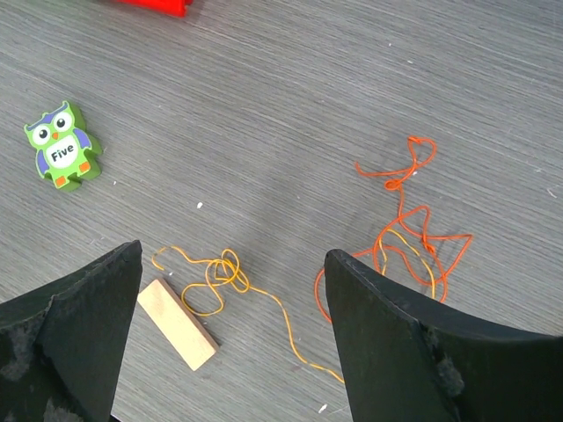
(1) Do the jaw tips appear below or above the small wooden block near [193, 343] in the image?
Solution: Above.
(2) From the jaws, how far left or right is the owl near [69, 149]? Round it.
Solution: 6 inches left.
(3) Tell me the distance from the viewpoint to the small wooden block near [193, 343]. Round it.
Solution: 12 inches.
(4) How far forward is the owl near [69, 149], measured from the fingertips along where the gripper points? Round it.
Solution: 7 inches.
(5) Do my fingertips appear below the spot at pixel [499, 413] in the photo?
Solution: No.
